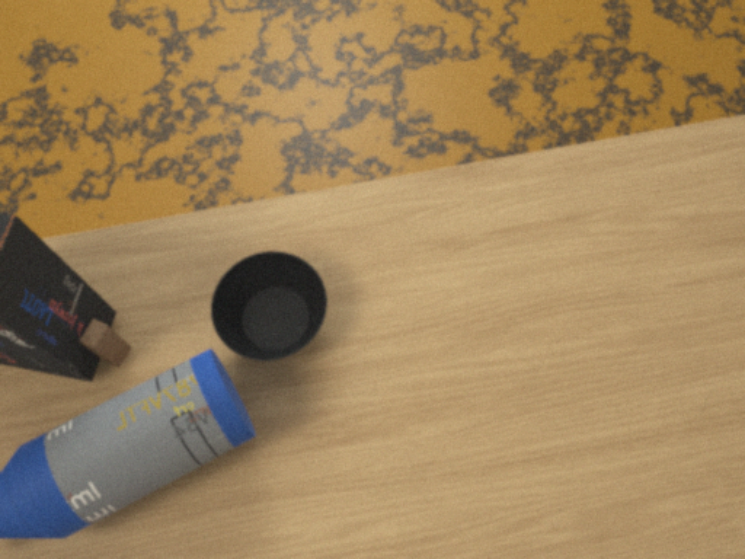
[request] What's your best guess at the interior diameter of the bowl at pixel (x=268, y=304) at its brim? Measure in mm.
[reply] 83mm
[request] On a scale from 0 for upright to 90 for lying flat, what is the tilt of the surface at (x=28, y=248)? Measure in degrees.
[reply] 0 deg
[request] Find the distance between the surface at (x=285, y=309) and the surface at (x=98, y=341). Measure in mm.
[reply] 137mm
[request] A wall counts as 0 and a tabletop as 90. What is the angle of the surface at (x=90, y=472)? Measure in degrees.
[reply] 66 deg
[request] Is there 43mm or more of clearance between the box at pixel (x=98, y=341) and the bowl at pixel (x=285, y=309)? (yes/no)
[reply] yes
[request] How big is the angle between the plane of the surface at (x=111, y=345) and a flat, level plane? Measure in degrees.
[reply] 90 deg
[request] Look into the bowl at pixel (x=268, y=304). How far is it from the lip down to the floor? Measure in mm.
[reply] 29mm
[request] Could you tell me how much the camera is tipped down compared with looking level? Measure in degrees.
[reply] 67 deg
